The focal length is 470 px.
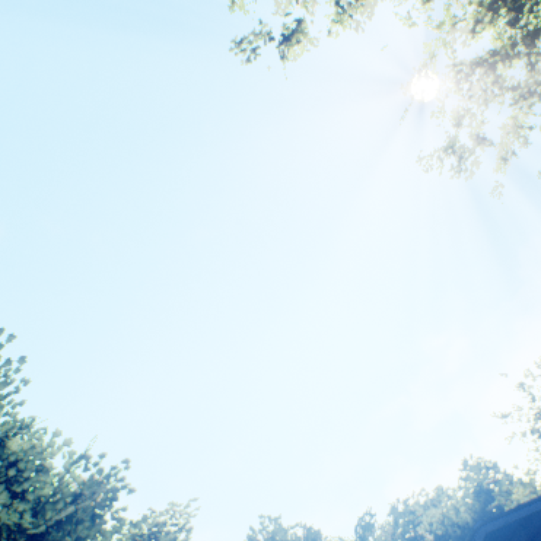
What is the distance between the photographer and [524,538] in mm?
7602

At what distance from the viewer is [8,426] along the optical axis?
26.8 m

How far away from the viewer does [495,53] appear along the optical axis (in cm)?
1454

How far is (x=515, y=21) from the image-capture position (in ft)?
47.5

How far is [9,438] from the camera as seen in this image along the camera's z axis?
1077 inches

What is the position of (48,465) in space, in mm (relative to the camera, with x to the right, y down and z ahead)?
(-12217, 11239, 27031)

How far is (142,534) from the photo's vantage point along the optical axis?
2751 cm

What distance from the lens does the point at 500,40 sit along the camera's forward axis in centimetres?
1578

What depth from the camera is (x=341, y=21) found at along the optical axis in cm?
1485

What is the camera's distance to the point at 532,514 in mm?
7761
